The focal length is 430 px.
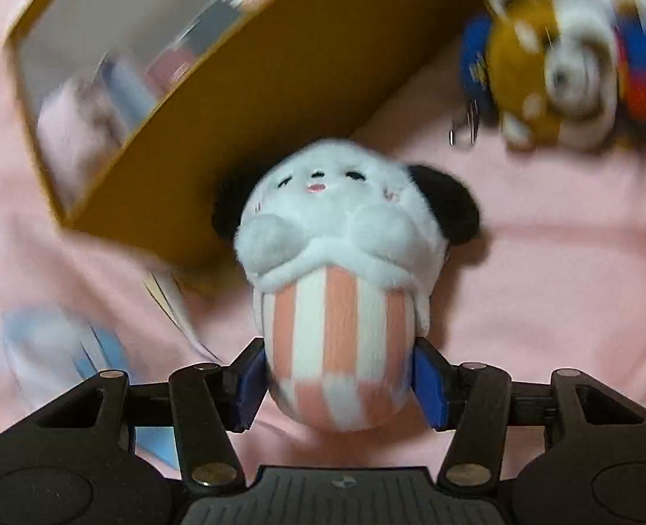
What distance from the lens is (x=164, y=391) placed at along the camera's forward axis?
9.1 cm

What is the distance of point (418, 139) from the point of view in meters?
0.206

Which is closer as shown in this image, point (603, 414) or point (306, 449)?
point (603, 414)

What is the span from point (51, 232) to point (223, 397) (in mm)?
187

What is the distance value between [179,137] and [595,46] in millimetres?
178

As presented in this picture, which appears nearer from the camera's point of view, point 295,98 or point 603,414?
point 603,414

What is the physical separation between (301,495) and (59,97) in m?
0.189

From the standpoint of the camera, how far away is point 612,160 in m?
0.170

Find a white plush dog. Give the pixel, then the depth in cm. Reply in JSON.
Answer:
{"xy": [341, 259], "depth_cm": 12.1}

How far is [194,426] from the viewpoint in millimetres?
76

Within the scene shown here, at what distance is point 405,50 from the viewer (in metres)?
0.191

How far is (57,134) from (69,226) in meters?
0.044

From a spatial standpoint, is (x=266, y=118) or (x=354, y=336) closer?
(x=354, y=336)

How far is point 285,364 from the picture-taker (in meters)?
0.118

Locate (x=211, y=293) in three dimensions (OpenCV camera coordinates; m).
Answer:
(-0.057, 0.016, 0.213)

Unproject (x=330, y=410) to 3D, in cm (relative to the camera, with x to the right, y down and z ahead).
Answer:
(0.2, 4.2, 11.6)

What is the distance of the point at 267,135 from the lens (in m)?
0.182

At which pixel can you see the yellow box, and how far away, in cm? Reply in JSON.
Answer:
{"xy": [318, 73], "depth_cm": 17.1}

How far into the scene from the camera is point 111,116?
0.527 feet
